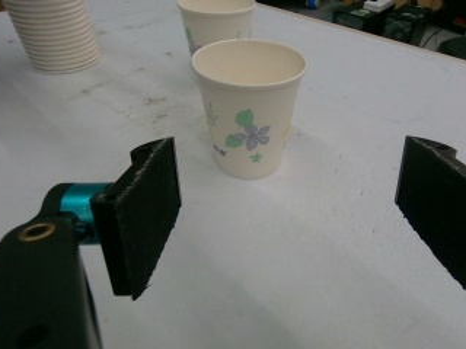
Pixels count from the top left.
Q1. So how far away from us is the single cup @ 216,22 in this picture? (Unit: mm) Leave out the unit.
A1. 274

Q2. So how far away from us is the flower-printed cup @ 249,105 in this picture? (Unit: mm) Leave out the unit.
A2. 190

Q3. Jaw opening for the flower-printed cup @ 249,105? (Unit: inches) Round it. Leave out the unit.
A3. 2

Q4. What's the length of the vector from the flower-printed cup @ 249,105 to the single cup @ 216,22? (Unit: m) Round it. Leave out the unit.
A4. 0.13

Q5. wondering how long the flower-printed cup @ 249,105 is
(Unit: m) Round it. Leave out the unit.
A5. 0.10

